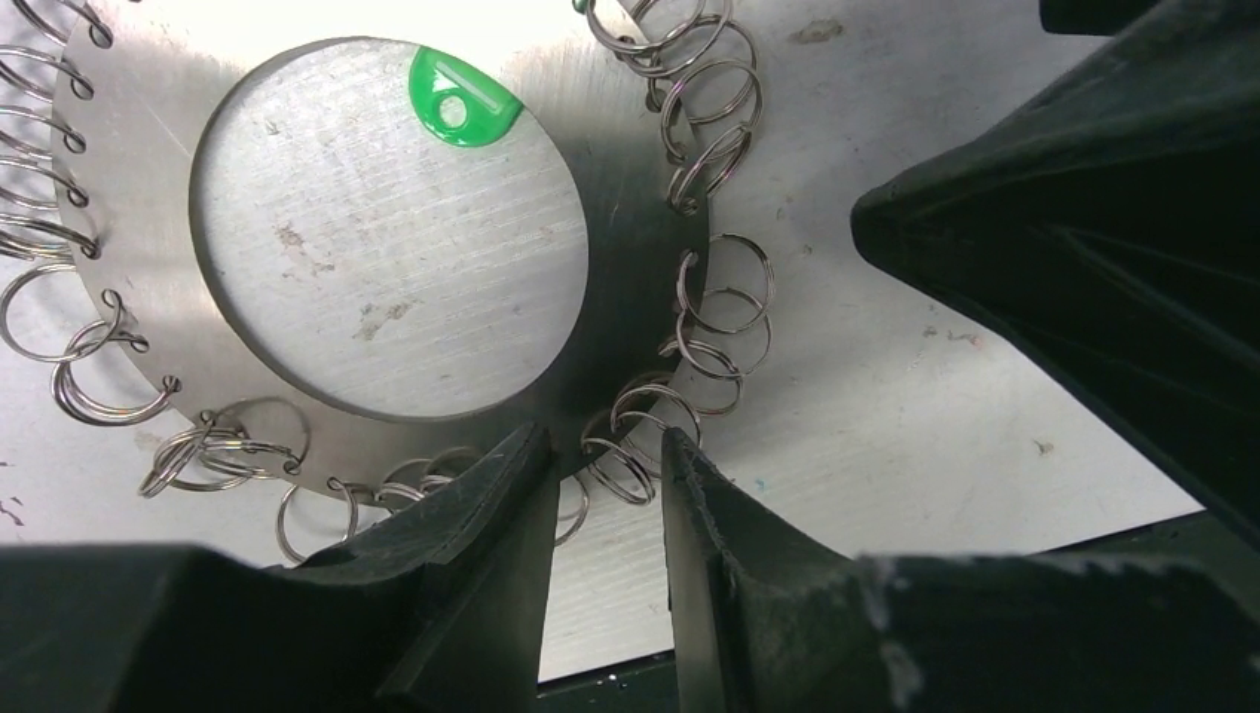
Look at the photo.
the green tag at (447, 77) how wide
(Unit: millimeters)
22
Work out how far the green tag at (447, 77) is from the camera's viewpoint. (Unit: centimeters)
13.0
